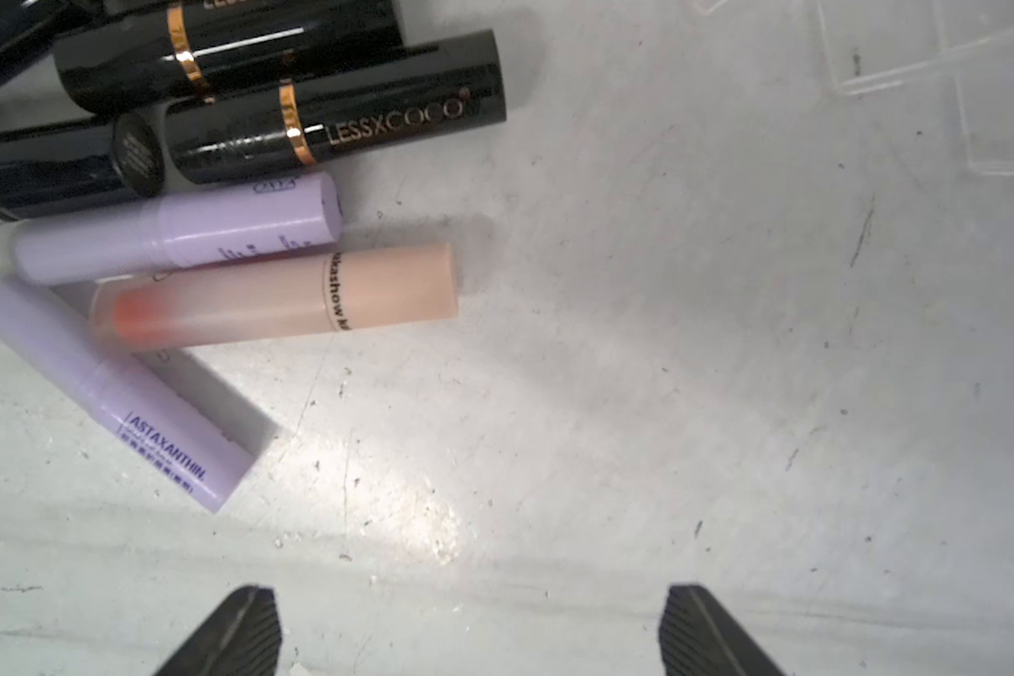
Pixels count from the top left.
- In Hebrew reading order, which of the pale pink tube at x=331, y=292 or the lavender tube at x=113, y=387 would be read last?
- The lavender tube.
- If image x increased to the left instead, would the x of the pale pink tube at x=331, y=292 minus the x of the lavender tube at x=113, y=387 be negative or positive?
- Negative.
